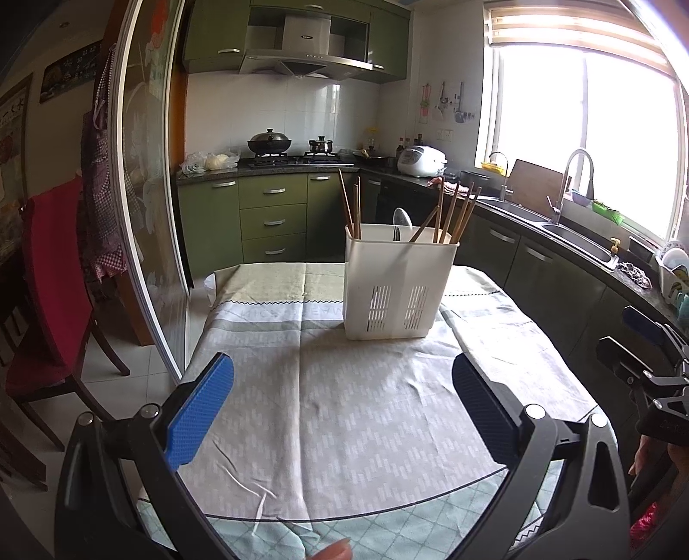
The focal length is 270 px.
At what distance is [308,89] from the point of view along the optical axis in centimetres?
180.8

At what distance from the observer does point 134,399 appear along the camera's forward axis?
86.7cm

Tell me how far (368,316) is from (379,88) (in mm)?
2549

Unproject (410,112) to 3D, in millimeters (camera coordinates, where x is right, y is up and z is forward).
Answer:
(563, 1413, 1822)

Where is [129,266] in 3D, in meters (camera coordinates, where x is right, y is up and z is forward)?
(-0.628, 0.046, 0.598)

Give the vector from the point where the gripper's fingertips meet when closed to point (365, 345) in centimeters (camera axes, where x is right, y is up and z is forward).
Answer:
(3.3, -5.6, 24.3)

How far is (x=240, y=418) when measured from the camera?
252mm

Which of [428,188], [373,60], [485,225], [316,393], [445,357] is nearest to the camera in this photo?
[316,393]

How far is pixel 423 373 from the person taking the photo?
33.2 centimetres

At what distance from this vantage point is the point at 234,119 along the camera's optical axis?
66.43 inches

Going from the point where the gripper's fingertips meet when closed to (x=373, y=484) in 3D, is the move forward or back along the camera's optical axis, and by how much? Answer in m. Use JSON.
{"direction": "forward", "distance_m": 0.069}

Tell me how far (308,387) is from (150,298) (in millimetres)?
772

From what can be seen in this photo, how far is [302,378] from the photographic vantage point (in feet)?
1.03

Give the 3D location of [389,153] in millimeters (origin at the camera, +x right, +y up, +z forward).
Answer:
(410, 1132, 2104)

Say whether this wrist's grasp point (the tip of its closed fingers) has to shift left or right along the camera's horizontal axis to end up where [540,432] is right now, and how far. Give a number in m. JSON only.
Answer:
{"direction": "right", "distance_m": 0.057}

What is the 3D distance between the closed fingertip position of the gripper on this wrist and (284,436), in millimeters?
180

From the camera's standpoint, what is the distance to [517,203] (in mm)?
1225

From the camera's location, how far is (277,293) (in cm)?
47.8

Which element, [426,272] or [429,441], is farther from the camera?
[426,272]

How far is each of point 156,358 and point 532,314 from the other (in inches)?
70.21

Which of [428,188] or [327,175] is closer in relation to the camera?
[428,188]

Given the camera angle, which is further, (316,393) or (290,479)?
(316,393)

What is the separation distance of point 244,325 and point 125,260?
0.54 metres

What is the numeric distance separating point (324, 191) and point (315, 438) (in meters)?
1.74

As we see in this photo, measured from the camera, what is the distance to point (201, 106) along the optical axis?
1.51 metres

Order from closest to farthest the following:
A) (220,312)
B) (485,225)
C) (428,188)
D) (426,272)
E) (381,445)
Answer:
(381,445)
(426,272)
(220,312)
(485,225)
(428,188)

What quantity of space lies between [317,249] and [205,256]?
0.84m
